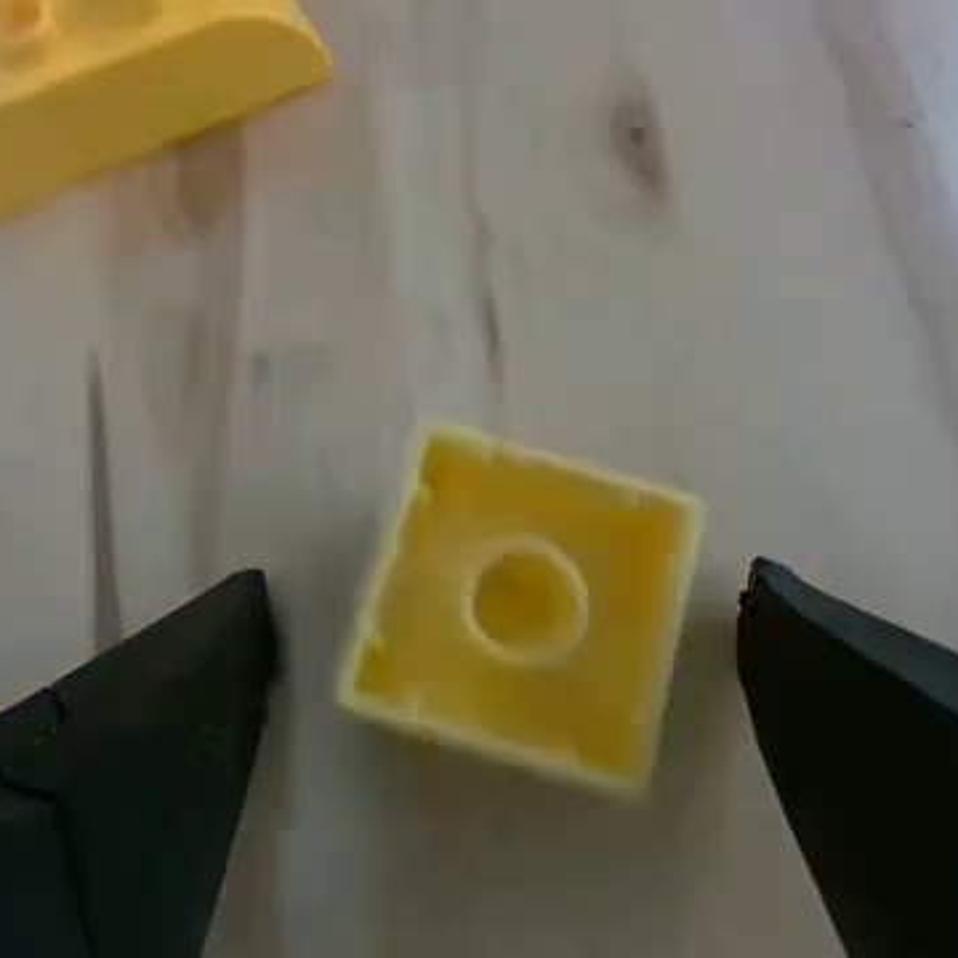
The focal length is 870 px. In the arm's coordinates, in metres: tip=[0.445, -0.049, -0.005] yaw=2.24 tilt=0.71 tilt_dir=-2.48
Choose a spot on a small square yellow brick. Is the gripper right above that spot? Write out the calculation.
Small square yellow brick: pixel (520, 608)
Where the gripper would land: (519, 618)
Gap right in the image ≈ -0.001 m
Gap up in the image ≈ -0.002 m
Image right, in the arm's axes = (cos(yaw), sin(yaw)) = (cos(2.24), sin(2.24)) = (-0.620, 0.784)
Image up, in the arm's axes = (-sin(yaw), cos(yaw)) = (-0.784, -0.620)
Move = gap right · image right + gap up · image up = -0.001 · (-0.620, 0.784) + (-0.002) · (-0.784, -0.620) = (0.002, 0.000) m
Target = tip + move = (0.445, -0.049) + (0.002, 0.000) = (0.447, -0.049) m
Distance to move = √(0.002² + 0.000²) = 0.002 m
Lined up (within 0.02 m)? 0.002 < 0.02, so yes
